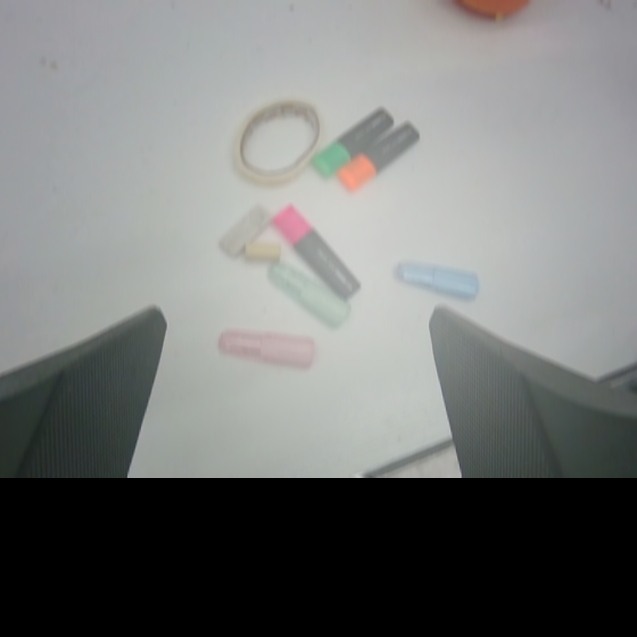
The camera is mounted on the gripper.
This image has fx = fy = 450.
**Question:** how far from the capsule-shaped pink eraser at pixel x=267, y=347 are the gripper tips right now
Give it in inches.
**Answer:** 9.8 inches

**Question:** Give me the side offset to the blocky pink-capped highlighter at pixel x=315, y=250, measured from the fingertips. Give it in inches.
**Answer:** Right 0.3 inches

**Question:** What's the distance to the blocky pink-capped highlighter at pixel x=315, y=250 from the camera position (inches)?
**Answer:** 16.4 inches

